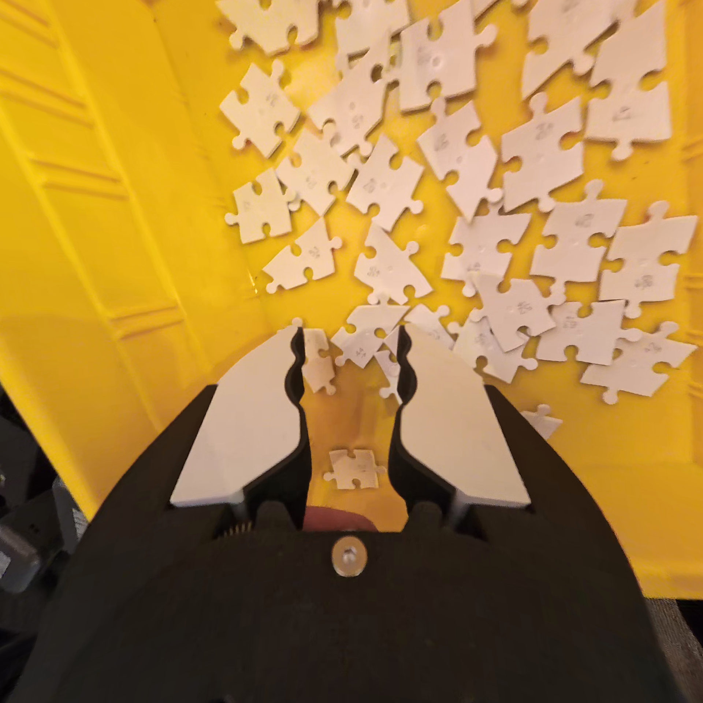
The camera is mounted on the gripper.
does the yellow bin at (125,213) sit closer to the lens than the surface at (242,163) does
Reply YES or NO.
YES.
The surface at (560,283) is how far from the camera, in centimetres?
About 12.1 cm.
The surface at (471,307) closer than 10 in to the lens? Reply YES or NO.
YES.
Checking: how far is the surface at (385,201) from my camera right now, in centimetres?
About 12.7 cm.
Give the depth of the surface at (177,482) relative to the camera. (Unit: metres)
About 0.064 m.
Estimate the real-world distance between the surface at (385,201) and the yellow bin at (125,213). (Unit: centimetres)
About 9.8 cm.
